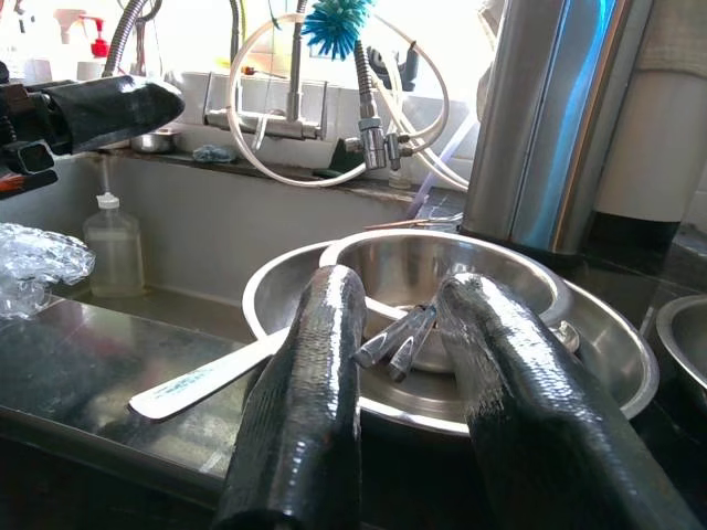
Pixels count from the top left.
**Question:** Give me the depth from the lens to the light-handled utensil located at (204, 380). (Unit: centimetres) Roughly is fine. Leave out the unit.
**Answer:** 14

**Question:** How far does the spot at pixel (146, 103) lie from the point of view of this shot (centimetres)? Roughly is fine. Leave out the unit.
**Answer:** 23

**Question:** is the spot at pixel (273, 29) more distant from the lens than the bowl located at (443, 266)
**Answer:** Yes.

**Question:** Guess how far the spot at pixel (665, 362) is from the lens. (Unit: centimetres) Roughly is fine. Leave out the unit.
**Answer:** 20

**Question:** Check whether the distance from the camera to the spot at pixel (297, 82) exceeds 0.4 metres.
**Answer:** Yes.

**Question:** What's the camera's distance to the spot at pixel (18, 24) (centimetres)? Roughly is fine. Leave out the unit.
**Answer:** 74

